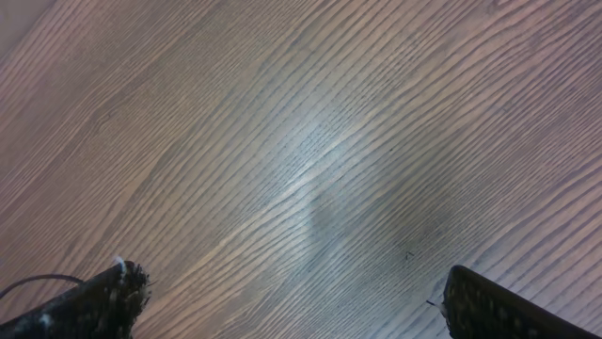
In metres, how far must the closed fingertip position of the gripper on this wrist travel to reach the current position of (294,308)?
0.243

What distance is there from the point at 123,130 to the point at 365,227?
0.296 meters

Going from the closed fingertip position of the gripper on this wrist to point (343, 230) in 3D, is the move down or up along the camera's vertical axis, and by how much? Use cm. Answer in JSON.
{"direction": "down", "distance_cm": 2.7}

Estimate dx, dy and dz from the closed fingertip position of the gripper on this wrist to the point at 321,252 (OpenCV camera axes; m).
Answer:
(0.023, 0.051, 0.215)

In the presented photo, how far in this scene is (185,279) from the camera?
335mm

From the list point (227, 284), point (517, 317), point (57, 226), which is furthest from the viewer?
point (57, 226)

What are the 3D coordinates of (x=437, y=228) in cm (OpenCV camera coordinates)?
(13.3, 5.7, 29.0)

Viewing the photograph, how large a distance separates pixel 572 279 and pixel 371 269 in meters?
0.174

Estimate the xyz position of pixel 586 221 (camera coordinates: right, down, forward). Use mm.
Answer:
(255, 47, 268)

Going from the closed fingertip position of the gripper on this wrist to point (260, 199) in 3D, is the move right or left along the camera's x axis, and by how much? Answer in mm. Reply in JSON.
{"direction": "left", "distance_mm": 40}

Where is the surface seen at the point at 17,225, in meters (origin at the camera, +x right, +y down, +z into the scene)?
(-0.352, 0.072, 0.379)

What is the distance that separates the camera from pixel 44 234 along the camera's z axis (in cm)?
37.1

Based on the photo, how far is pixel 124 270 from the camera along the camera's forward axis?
87 mm

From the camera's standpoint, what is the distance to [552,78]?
0.278 m

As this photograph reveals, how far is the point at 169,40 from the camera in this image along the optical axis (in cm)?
35.1

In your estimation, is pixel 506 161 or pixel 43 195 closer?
pixel 506 161

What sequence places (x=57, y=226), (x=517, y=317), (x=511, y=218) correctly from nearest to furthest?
(x=517, y=317), (x=511, y=218), (x=57, y=226)

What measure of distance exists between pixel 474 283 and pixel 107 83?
0.418 meters

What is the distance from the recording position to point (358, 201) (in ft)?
1.000

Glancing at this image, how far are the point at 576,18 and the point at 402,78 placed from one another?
15.9 centimetres

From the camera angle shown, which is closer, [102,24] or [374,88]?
[374,88]

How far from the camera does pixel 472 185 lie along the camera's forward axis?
286 millimetres

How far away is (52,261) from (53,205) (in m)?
0.067

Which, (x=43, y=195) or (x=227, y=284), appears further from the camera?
(x=43, y=195)

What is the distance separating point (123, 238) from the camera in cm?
35.1

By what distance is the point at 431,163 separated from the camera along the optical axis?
0.964ft

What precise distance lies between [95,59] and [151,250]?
240mm
